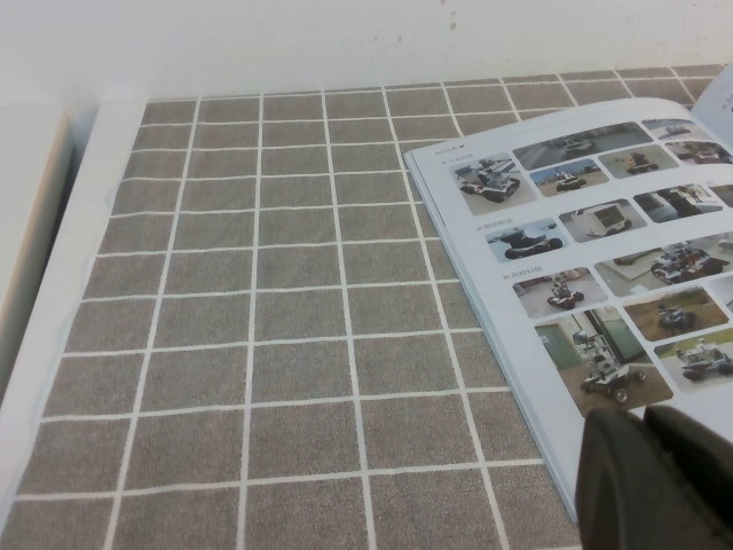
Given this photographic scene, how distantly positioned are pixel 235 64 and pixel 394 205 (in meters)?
0.209

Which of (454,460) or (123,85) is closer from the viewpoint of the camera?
(454,460)

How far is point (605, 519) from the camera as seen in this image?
0.097 meters

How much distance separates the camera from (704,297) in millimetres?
353

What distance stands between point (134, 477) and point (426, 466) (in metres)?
0.121

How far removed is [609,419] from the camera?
0.104m

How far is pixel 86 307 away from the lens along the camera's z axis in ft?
1.219

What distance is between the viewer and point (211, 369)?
0.336 meters

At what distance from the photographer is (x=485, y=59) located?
590mm

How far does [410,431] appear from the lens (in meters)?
0.307

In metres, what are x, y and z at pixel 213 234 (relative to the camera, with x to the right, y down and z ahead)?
(-0.092, -0.031, 0.424)

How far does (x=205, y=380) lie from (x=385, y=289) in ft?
0.364

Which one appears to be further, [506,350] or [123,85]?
[123,85]

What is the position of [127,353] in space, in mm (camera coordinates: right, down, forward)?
(-117, 34, 345)

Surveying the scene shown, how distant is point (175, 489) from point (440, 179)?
0.898 feet

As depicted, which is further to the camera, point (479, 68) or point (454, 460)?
point (479, 68)

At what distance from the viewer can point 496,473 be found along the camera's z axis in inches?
11.40

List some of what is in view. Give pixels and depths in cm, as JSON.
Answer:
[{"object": "white ledge", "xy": [36, 228], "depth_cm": 44.4}]
